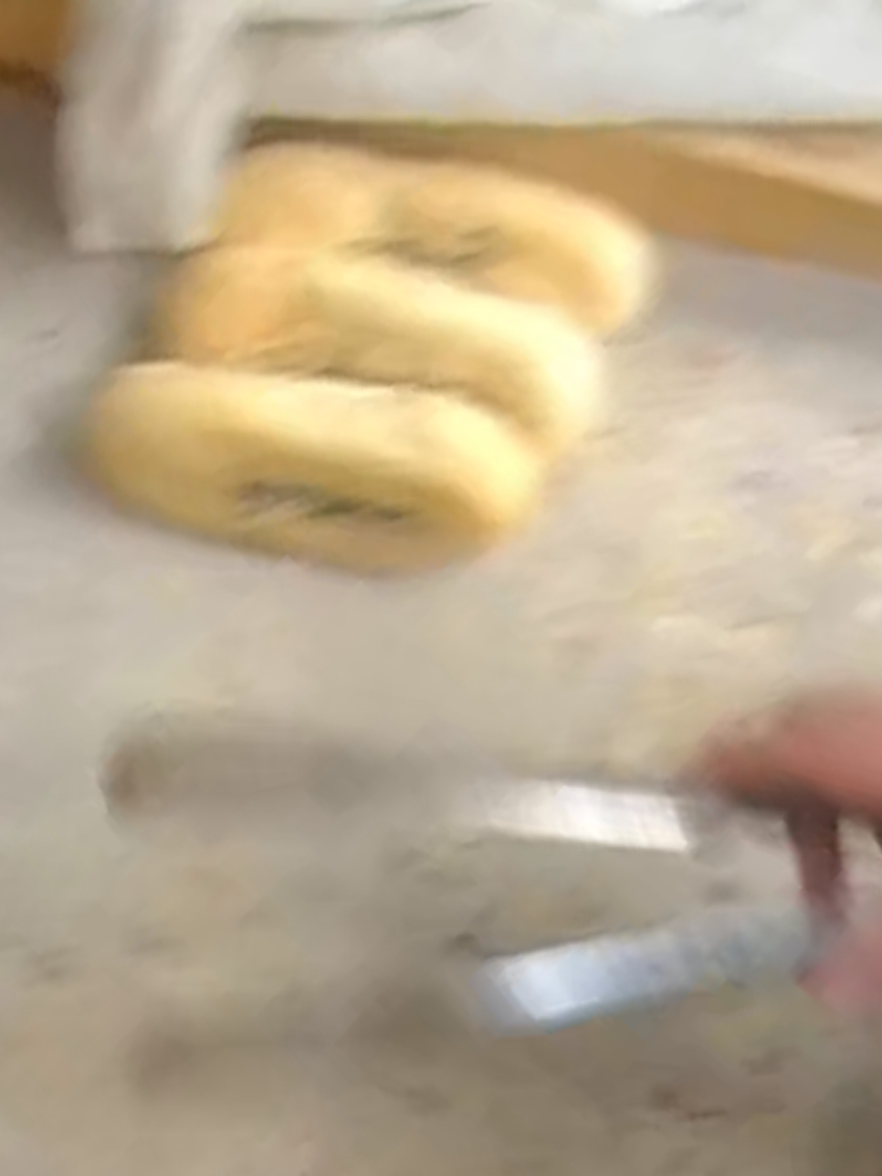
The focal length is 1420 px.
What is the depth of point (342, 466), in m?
0.447
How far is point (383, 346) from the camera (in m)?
0.462
